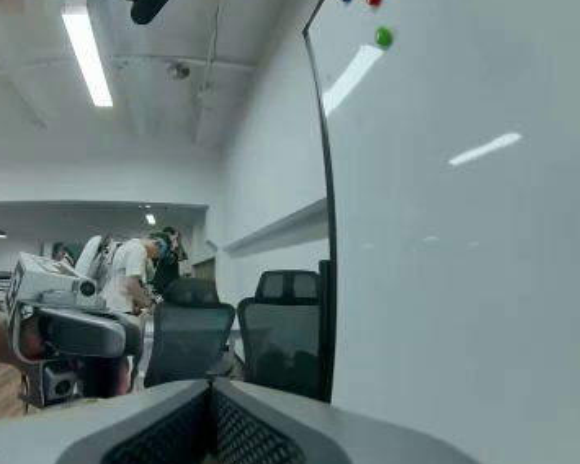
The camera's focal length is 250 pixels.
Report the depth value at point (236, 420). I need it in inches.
2.9 in
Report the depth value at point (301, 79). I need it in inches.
57.1 in
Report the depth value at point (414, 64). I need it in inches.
11.9 in
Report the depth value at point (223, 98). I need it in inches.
101.0 in
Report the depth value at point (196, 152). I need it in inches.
127.4 in
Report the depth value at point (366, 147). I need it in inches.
15.6 in
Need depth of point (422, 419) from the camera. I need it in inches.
9.9 in
